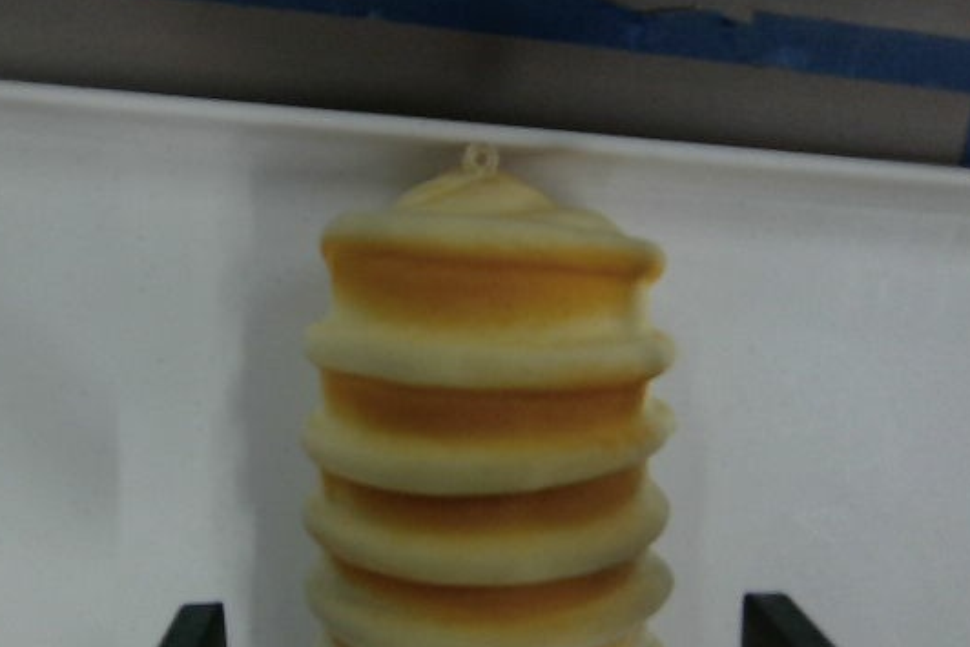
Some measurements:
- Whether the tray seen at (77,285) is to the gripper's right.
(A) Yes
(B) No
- B
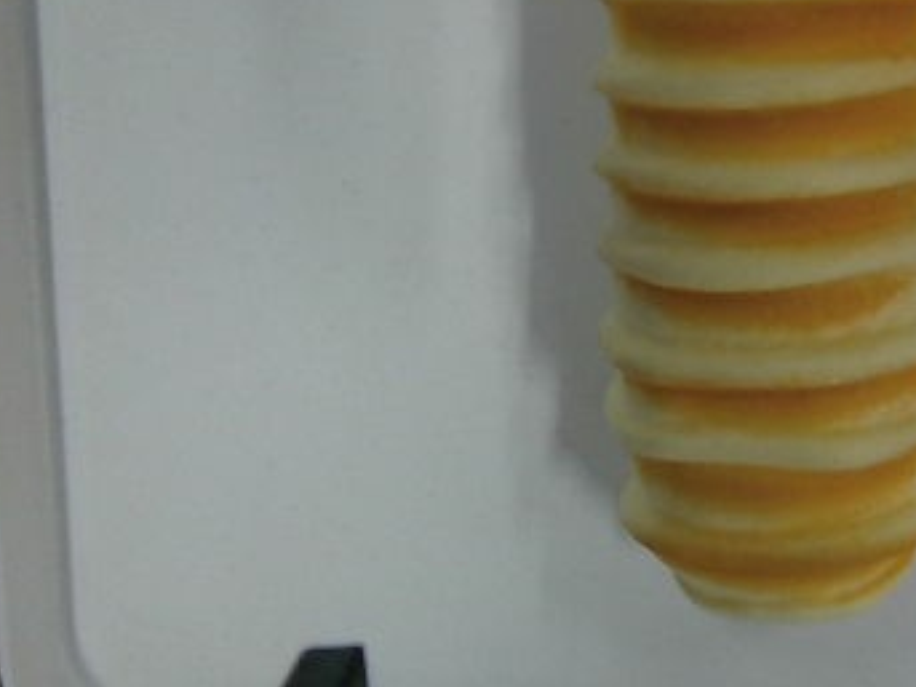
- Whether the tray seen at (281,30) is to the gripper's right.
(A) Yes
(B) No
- B
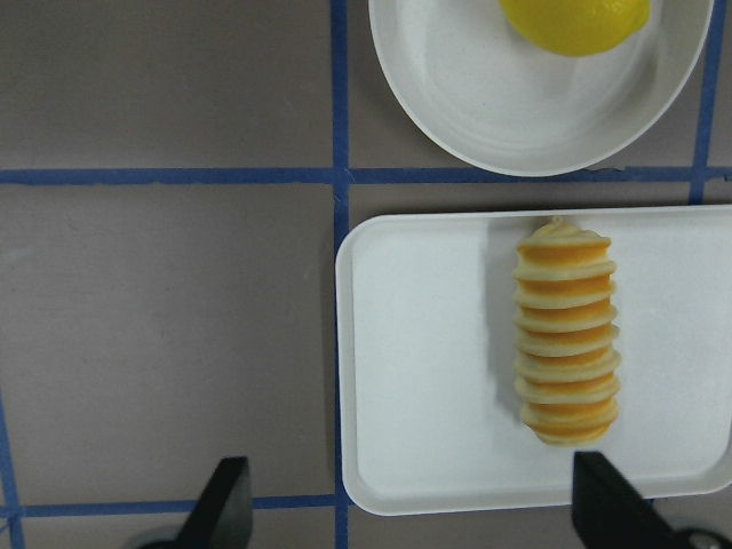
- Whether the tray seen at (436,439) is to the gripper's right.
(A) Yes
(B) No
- A
